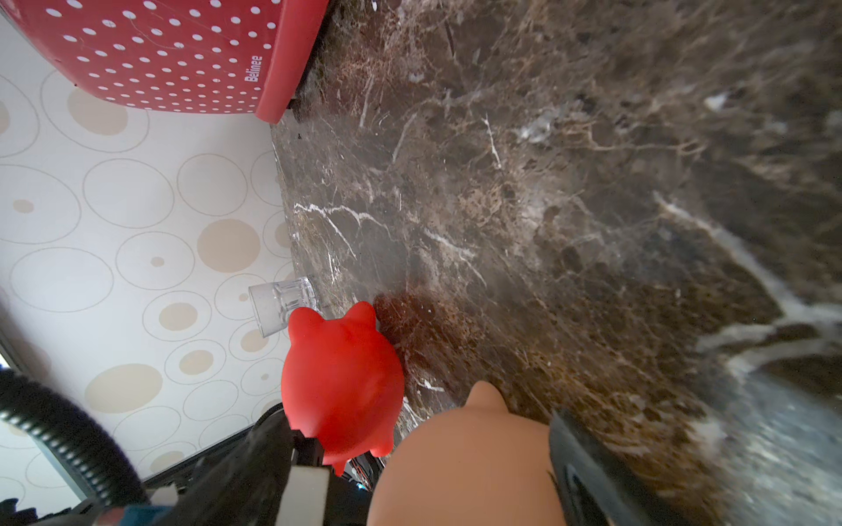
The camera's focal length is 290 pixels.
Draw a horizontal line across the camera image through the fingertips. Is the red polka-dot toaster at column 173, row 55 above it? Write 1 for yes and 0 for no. 1.
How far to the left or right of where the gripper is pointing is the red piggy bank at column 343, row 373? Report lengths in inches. 2.4 in left or so.
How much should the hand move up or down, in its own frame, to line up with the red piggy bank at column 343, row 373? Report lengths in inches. The gripper should go 3.5 in down.
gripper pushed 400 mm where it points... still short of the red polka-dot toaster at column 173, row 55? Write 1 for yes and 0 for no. 0
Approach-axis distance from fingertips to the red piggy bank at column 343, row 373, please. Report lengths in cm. About 10.7 cm, forward only.
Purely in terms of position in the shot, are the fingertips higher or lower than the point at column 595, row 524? In the shot, the fingertips appear higher than the point at column 595, row 524.
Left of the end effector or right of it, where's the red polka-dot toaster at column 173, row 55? For the red polka-dot toaster at column 173, row 55, it's left.
